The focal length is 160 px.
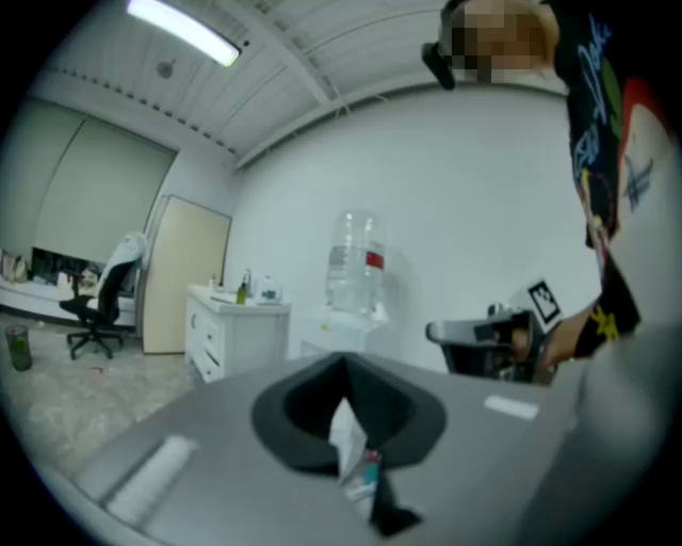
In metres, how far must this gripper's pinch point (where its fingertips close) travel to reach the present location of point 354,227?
0.621

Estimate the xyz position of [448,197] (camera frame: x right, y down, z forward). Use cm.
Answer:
(56.2, -40.1, 72.6)

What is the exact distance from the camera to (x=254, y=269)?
1423 mm

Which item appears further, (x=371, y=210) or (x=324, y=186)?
(x=324, y=186)

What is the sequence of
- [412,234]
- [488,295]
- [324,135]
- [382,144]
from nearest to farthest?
[488,295]
[412,234]
[382,144]
[324,135]

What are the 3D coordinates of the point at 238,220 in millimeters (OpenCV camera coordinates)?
(-1373, -690, 1840)

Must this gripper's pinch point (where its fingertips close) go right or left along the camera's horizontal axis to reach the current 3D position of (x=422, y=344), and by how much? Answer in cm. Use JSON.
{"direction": "right", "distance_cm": 36.9}

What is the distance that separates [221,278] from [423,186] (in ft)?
7.645

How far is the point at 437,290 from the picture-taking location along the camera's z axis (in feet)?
2.274

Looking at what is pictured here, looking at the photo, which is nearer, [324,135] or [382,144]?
[382,144]

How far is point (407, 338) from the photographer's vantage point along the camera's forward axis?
2.353 feet

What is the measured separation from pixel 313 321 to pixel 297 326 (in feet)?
1.758

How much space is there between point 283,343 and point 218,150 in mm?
2943

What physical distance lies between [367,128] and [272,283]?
59.28 inches

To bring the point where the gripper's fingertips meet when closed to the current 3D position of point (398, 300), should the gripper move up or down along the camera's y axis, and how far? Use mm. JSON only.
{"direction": "down", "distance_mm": 84}

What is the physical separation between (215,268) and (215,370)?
147.7 cm

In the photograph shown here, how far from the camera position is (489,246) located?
23.66 inches

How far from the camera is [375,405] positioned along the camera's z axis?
0.072 m

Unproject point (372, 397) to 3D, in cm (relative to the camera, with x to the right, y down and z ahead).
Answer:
(1.6, 6.9, 7.5)

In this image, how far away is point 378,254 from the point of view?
0.670 meters

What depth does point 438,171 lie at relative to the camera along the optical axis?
2.514 ft

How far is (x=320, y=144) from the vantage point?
52.85 inches

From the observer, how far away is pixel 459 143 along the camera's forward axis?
2.317 ft

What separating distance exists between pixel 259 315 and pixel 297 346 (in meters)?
0.331

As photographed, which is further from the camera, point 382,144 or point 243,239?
point 243,239

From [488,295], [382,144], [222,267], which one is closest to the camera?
[488,295]

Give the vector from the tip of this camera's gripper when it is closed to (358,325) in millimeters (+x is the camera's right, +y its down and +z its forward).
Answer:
(44, 122, 404)
